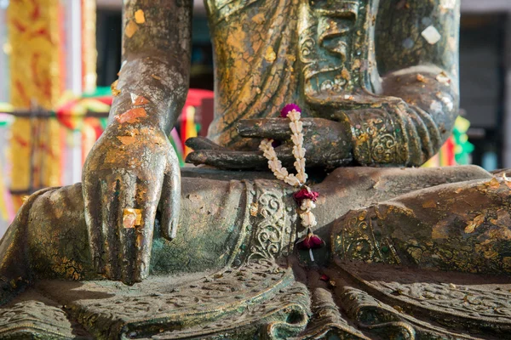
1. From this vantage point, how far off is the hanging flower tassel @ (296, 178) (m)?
1.26 m
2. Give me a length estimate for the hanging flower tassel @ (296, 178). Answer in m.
0.18 m
